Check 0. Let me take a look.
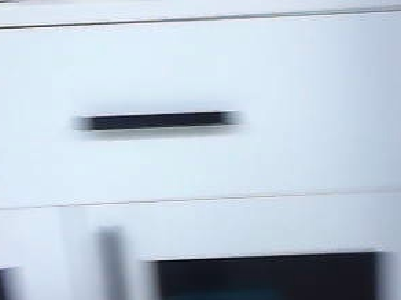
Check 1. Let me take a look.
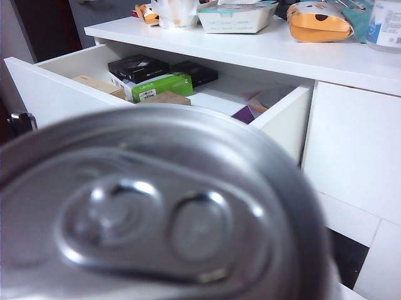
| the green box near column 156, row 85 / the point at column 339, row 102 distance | 38 cm. |
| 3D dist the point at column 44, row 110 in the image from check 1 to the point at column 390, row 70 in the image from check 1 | 64 cm. |
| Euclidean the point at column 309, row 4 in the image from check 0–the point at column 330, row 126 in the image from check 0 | 13 cm. |
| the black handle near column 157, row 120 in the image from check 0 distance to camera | 62 cm. |
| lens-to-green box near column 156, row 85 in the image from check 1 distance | 63 cm. |
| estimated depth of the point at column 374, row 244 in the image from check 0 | 68 cm. |
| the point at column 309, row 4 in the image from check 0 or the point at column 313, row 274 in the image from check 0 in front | The point at column 309, row 4 in the image from check 0. |
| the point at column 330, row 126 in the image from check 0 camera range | 63 cm. |
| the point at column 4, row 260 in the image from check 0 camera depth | 70 cm. |
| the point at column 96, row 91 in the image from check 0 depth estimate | 62 cm. |
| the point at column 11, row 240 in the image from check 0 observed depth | 69 cm. |
